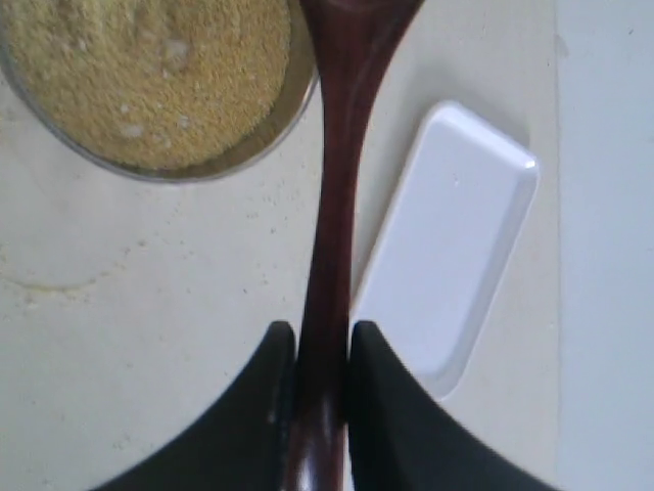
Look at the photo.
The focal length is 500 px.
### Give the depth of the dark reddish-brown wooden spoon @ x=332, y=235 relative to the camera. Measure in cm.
11

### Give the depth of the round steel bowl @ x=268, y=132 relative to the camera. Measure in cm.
24

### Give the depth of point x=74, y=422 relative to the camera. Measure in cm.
28

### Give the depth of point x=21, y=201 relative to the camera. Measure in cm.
24

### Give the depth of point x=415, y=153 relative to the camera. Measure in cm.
39

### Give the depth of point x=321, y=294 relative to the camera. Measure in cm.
10

